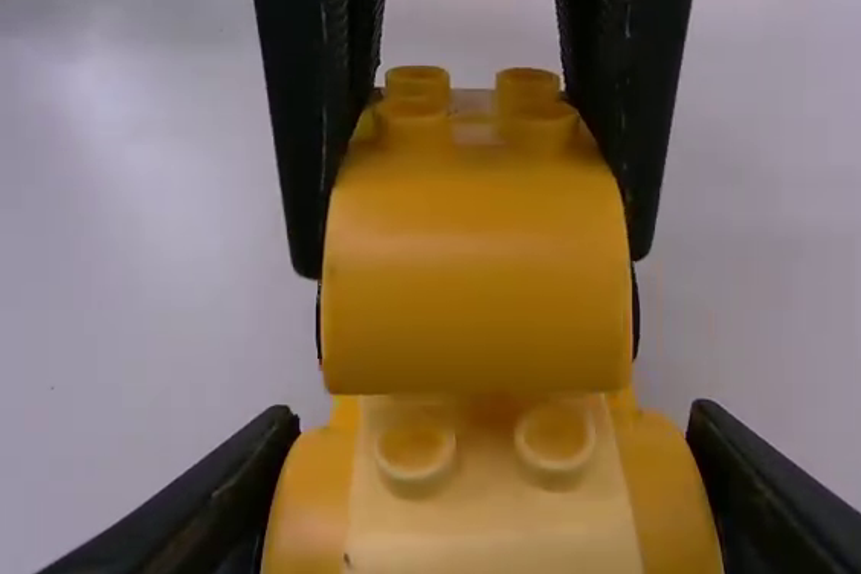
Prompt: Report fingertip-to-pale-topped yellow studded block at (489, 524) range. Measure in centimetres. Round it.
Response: The gap from the gripper tips to the pale-topped yellow studded block at (489, 524) is around 3 cm.

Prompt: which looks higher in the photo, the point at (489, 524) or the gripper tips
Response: In the photo, the gripper tips appear higher than the point at (489, 524).

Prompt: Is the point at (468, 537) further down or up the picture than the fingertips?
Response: In the picture, the point at (468, 537) appears further down.

